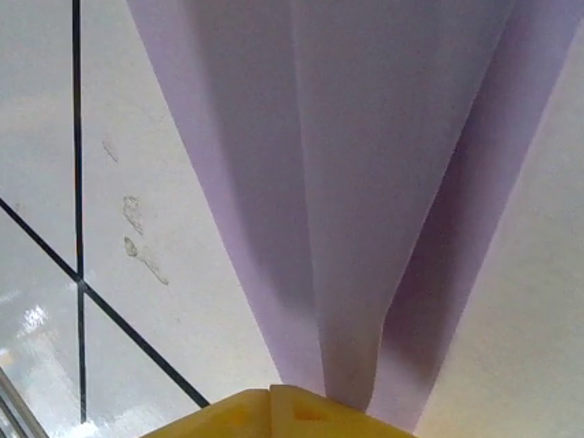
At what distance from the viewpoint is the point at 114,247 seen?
0.141m

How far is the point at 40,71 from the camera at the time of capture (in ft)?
0.478

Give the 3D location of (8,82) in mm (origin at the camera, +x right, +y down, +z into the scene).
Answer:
(-88, -42, 162)

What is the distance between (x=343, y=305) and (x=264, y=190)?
0.078 feet

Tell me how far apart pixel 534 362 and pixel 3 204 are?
0.608 feet

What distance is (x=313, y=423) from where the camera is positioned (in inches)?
3.01

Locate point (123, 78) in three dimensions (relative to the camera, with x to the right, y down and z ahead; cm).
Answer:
(-3.8, -3.1, 11.8)

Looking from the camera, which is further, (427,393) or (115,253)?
(115,253)

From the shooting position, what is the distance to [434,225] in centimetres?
7.4

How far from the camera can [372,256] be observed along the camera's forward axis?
8.0 cm

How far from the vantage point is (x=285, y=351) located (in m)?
0.101

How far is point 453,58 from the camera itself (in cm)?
6.6

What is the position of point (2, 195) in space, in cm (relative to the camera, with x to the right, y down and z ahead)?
(-10.7, -0.9, 19.1)

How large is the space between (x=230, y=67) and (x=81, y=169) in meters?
0.070

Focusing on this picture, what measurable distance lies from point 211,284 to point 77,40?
0.069 m

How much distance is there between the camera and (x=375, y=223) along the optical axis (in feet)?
0.257

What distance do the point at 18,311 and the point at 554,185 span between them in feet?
0.678

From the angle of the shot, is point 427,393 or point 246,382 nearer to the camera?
point 427,393

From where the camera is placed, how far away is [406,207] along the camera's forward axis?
0.245ft

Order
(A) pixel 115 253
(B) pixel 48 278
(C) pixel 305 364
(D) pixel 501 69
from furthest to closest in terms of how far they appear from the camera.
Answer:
(B) pixel 48 278
(A) pixel 115 253
(C) pixel 305 364
(D) pixel 501 69

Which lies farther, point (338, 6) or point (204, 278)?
point (204, 278)

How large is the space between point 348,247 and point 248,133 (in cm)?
2.7

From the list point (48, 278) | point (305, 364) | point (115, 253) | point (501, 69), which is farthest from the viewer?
point (48, 278)
